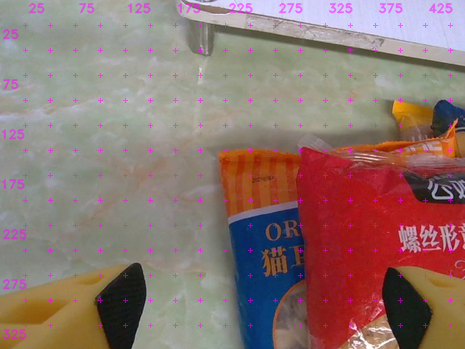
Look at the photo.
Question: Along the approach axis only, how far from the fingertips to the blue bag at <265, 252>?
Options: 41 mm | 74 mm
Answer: 74 mm

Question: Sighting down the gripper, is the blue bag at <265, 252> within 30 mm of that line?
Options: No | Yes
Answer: No

